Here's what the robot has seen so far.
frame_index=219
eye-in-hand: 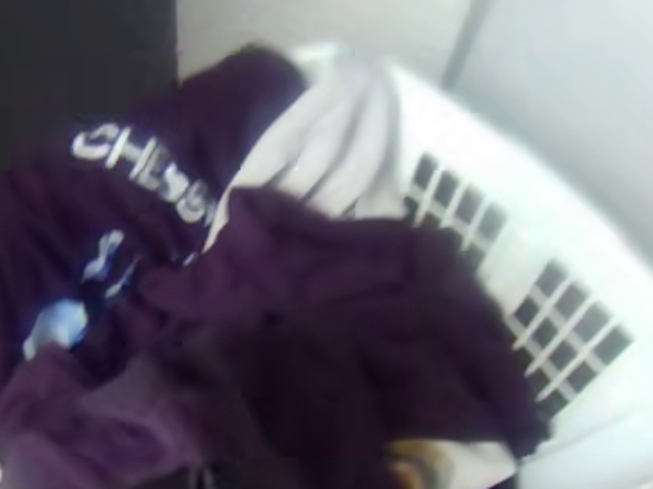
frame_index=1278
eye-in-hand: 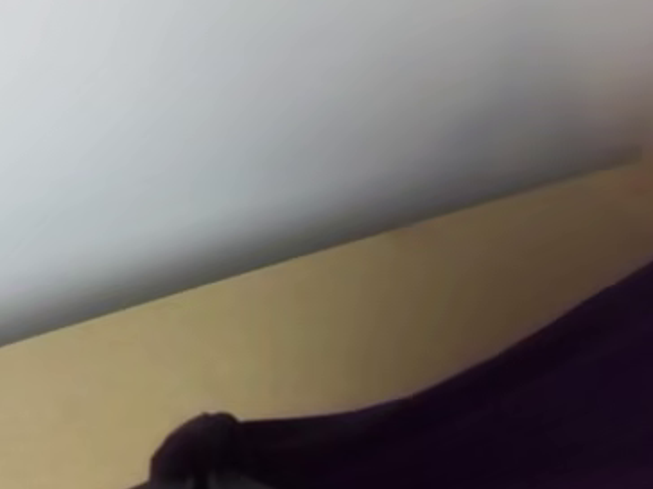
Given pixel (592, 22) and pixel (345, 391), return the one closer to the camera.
Pixel (345, 391).
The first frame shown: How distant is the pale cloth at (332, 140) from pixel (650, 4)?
~306 mm.
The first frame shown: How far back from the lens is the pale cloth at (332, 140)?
~428 mm.
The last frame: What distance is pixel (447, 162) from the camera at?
~664 mm.
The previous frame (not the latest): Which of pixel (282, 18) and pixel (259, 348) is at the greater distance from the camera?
Pixel (282, 18).
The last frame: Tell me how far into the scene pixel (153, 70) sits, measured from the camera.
~430 mm.
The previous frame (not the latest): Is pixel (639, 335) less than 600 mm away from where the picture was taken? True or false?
True.
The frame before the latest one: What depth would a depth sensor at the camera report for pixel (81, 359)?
~389 mm.
